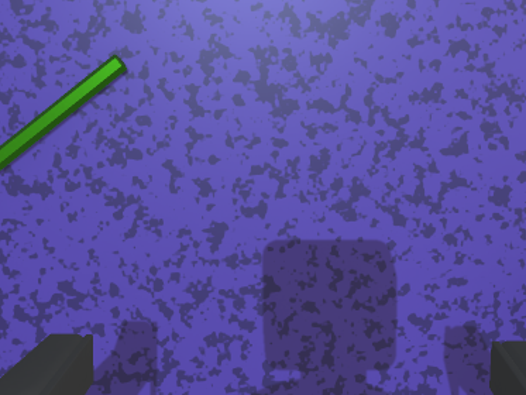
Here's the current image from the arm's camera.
What's the remaining forward stroke to the hex key, in inches? Round it. Return JSON.
=> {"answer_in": 2}
Should the end effector go left or right so it's aligned with the hex key? Return JSON.
=> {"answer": "left"}
What left/right and up/down correction puts the spot at [354, 72] dead ahead of the jaws, in inches? Round it. Return JSON. Count right and down as positive.
=> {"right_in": 1, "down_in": -2}
What planar move lines the claw up with the spot at [451, 172], no forward motion, in inches? Round it. Return JSON. Count right and down as positive.
=> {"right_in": 2, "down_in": -1}
Wrist camera view: which way, up or down, to aim the gripper at the hex key? Return JSON.
=> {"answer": "up"}
